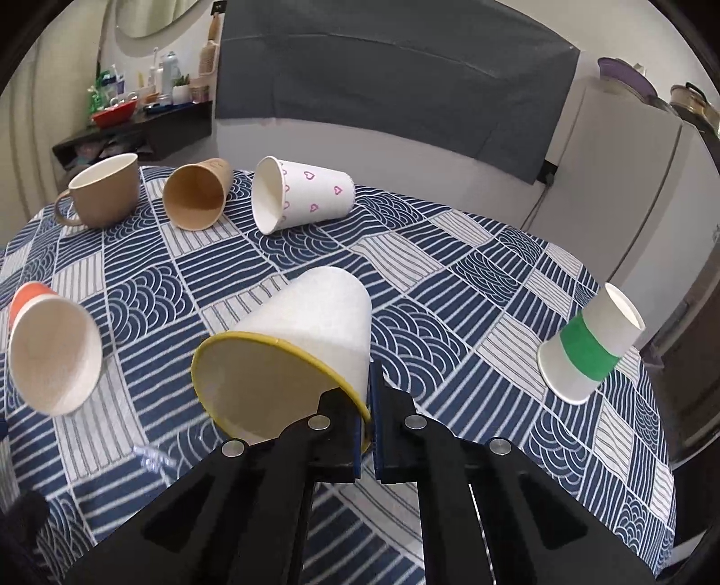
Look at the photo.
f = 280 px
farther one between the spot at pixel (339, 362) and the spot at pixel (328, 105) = the spot at pixel (328, 105)
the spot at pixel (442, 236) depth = 32.2 centimeters
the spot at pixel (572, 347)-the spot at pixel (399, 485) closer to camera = the spot at pixel (399, 485)
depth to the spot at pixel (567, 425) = 16.1 centimeters
